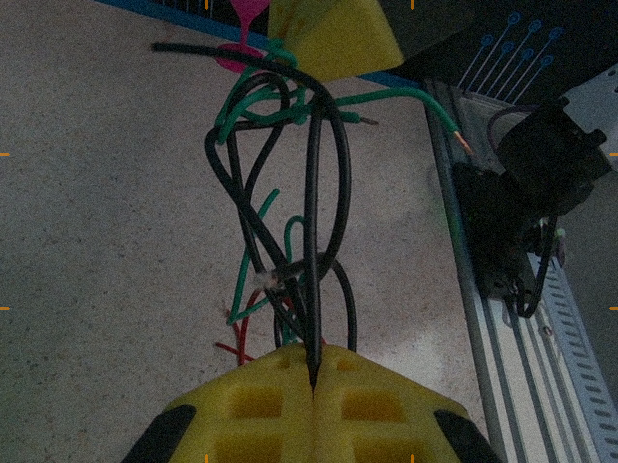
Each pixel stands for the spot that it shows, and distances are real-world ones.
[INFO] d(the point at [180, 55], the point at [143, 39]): 0.056m
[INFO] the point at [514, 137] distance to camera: 0.363m
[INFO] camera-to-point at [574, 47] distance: 0.584m
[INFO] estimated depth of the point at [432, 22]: 0.124m
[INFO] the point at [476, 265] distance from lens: 0.401m
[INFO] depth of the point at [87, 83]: 0.423m
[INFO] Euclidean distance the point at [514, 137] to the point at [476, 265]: 0.136m
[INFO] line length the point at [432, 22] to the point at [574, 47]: 0.633m
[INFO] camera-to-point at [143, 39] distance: 0.503m
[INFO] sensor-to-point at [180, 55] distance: 0.500m
